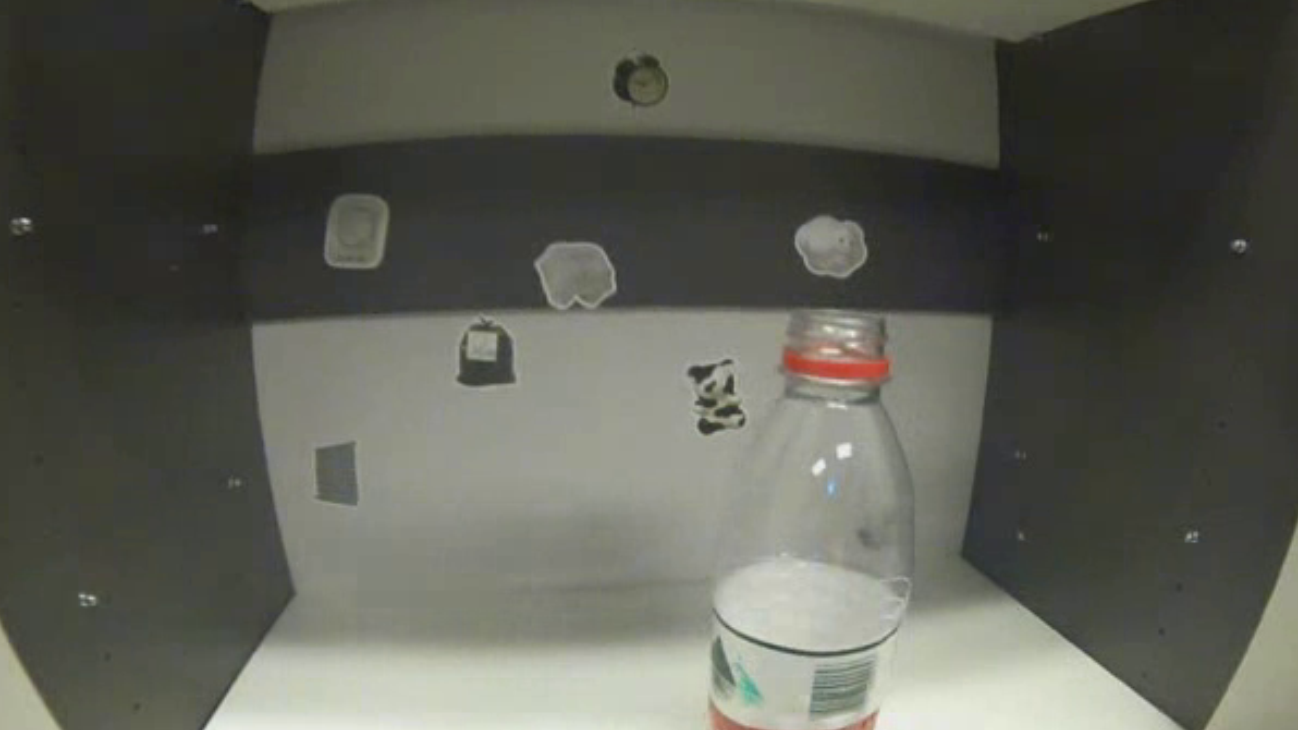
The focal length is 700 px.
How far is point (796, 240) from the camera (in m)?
0.422
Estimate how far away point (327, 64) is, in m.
0.331
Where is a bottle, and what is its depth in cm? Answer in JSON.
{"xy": [817, 539], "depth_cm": 20.2}
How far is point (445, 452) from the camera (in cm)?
41.8
